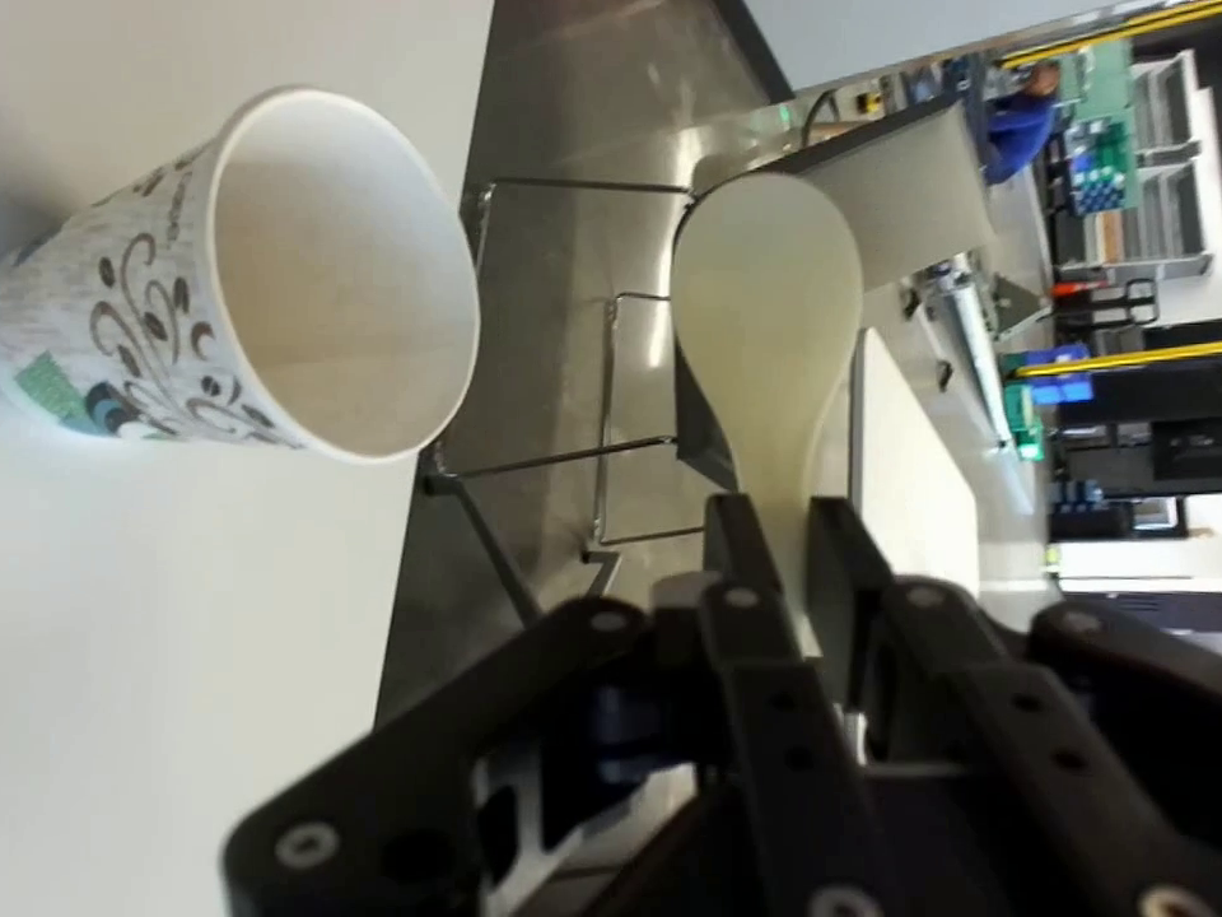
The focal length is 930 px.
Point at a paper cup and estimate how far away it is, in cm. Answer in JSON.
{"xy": [130, 305], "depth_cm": 20.8}
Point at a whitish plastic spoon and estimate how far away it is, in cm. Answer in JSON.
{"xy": [764, 294], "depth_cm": 18.4}
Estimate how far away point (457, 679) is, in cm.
10.9
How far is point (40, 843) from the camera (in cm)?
26.4
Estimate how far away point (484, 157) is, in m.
1.66
